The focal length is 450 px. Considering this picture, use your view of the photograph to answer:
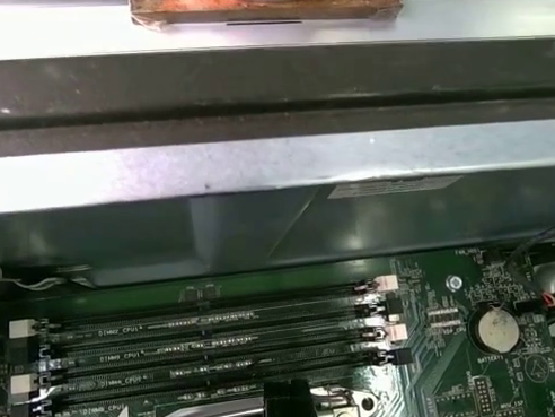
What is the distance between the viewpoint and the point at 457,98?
2.40 inches

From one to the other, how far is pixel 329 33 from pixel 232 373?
0.194m

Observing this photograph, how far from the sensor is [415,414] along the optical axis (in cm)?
19.5

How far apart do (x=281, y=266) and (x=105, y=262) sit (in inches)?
2.95

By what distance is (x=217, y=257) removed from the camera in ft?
0.527

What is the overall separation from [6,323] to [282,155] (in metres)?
0.175

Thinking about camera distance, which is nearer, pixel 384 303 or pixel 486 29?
pixel 384 303

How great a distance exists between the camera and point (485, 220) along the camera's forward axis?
0.169 meters

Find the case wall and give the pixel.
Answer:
[241,175]

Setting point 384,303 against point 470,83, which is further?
point 384,303

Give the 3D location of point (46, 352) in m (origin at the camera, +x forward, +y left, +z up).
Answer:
(0.169, 0.090, -0.056)

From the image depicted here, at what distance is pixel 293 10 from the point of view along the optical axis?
0.258m

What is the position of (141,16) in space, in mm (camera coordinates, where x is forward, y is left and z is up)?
(243, 74, 104)

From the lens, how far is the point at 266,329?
193mm

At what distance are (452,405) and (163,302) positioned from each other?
0.136 m

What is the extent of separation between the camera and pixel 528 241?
0.720 feet

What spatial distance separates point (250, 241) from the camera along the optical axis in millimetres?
142

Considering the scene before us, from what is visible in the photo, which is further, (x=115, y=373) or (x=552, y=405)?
(x=552, y=405)
